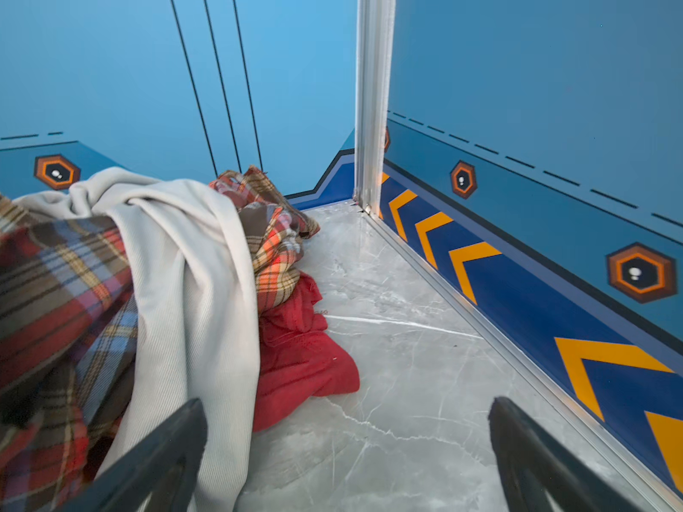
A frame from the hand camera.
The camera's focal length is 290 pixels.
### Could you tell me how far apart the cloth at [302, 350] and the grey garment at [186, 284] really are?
~4.9 inches

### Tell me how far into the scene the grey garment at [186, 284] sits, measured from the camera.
~7.5 inches

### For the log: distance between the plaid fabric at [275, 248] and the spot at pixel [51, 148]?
~13.7 inches

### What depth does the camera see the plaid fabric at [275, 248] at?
~9.8 inches

